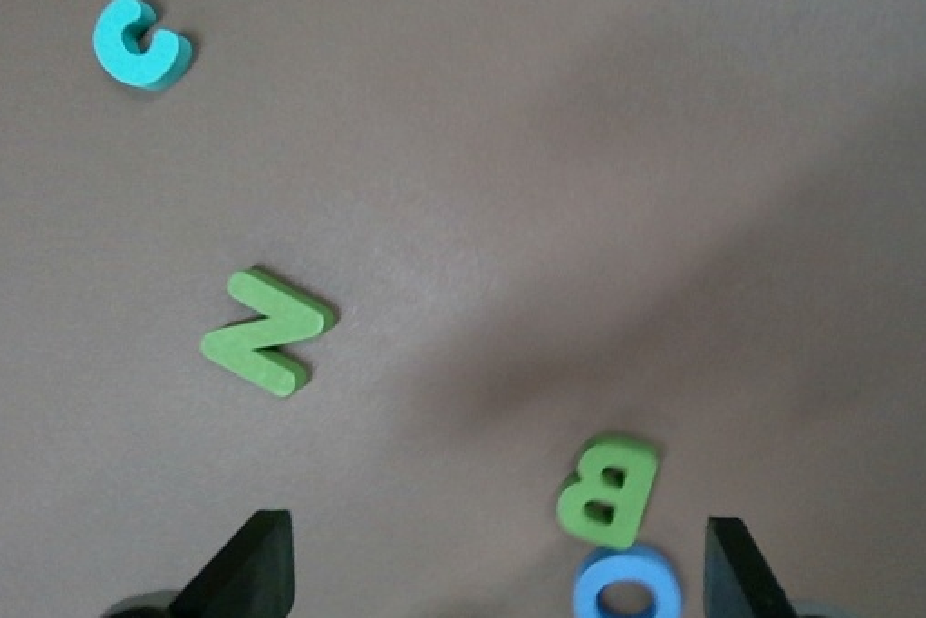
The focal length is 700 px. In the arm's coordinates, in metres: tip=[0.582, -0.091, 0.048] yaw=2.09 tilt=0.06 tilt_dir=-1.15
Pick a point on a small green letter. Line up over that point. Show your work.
Small green letter: pixel (604, 499)
Where the gripper would land: (520, 474)
Offset right in the picture ≈ 0.026 m
Offset up in the picture ≈ -0.005 m
Picture right, in the arm's axes = (cos(yaw), sin(yaw)) = (cos(2.09), sin(2.09)) = (-0.496, 0.868)
Picture up, in the arm's axes = (-sin(yaw), cos(yaw)) = (-0.868, -0.496)
Move = offset right · picture right + offset up · picture up = 0.026 · (-0.496, 0.868) + (-0.005) · (-0.868, -0.496) = (-0.009, 0.025) m
Goal = tip + move = (0.582, -0.091) + (-0.009, 0.025) = (0.573, -0.066) m
Distance to move = √((-0.009)² + 0.025²) = 0.027 m
Lined up to begin with (within 0.02 m)? 0.027 ≥ 0.02, so no
